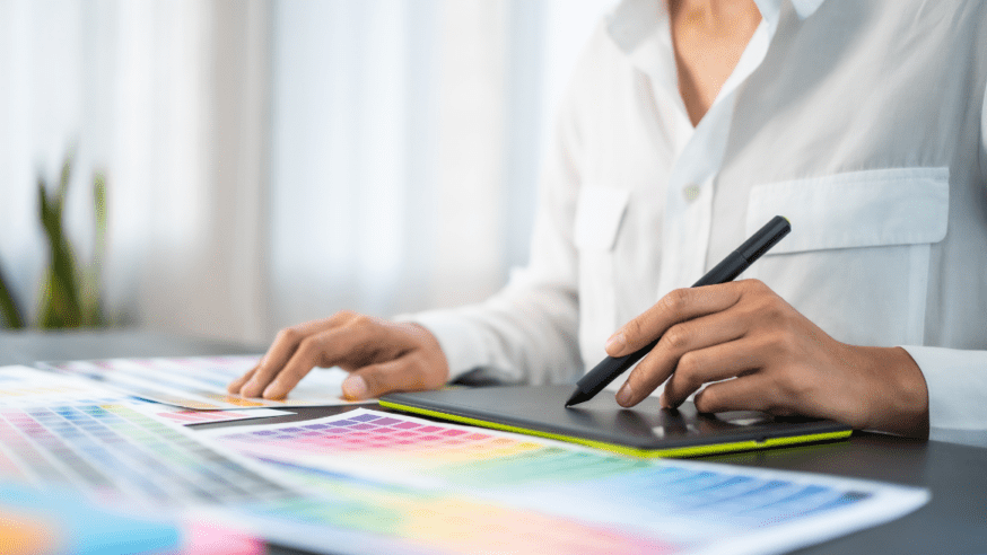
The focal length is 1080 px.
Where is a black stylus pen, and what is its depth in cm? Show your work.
Position in the image: (713, 276)
Opposite edges: (569, 406), (786, 221)
Span in the image = √((786 − 569)² + (406 − 221)²) = 285 px
Real span ≈ 15.2 cm
Distance = focal length × real span / span in the image = 1080 × 15.2 / 285 = 57.6 cm
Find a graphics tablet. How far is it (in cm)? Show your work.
Position in the image: (616, 421)
Opposite edges: (380, 401), (848, 434)
Span in the image = √((848 − 380)² + (434 − 401)²) = 469 px
Real span ≈ 21.6 cm
Distance = focal length × real span / span in the image = 1080 × 21.6 / 469 = 49.7 cm
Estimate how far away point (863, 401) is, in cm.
54.5
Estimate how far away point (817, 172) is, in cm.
74.8
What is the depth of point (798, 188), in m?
0.752
